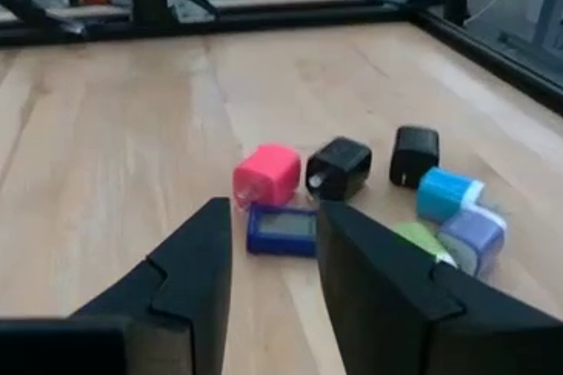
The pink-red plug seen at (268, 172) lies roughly 8.7 inches from the fingertips.
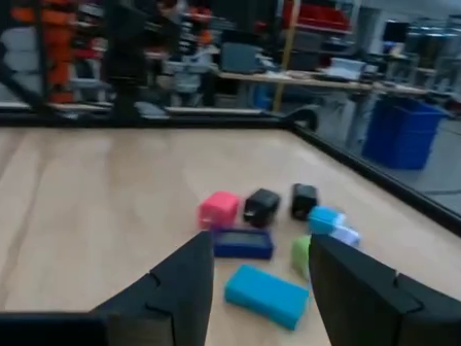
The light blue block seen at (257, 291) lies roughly 6.7 inches from the fingertips.
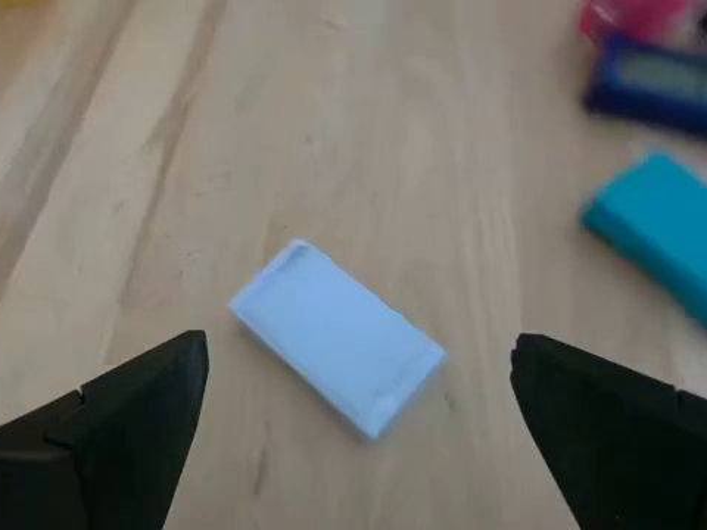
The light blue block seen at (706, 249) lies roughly 5.2 inches from the fingertips.
